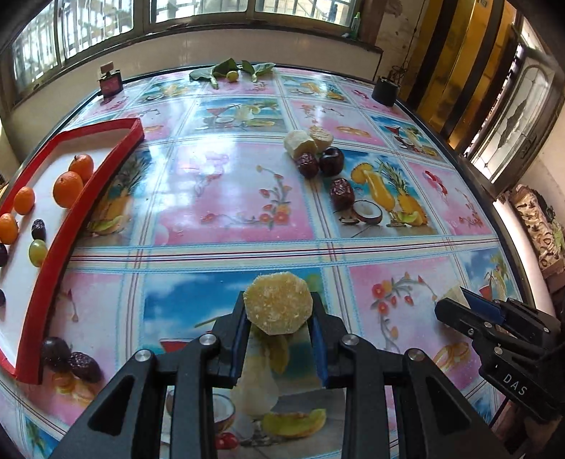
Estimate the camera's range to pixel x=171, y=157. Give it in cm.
19.4 cm

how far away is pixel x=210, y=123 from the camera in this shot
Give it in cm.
23.9 cm

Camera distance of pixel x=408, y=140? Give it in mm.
302 mm

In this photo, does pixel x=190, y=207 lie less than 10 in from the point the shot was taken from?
yes

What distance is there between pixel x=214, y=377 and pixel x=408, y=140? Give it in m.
0.387 m

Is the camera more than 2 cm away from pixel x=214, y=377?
yes

